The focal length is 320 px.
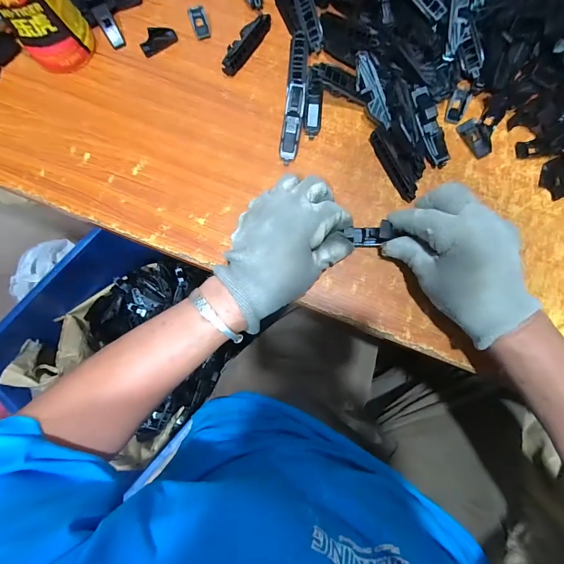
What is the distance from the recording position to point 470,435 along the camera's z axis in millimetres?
478

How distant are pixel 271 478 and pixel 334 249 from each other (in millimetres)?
215

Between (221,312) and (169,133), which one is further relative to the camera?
(169,133)

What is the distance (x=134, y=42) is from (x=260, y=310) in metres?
0.349

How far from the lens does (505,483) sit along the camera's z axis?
441 millimetres

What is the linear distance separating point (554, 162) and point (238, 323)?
35.4 cm

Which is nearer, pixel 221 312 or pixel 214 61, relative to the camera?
pixel 221 312

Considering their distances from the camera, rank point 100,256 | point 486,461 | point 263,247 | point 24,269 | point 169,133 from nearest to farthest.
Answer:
point 263,247, point 169,133, point 486,461, point 100,256, point 24,269

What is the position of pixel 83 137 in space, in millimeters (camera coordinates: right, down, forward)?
(-220, -160, 351)

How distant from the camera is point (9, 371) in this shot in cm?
54.6

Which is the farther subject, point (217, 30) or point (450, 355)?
point (217, 30)

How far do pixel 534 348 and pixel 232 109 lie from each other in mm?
361

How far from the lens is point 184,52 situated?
36.0 centimetres

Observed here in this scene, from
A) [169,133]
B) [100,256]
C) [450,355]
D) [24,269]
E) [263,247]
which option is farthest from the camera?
[24,269]

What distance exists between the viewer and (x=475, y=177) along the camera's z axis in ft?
1.083

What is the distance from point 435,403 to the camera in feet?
1.512

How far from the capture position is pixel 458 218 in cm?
24.5

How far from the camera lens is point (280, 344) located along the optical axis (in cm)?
40.5

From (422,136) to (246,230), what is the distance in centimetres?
20.8

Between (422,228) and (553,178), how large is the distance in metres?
0.181

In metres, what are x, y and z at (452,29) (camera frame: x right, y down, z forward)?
(0.171, -0.252, 0.317)

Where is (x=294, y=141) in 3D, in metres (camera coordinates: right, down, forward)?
(0.012, -0.144, 0.323)

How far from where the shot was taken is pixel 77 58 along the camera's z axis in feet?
1.137
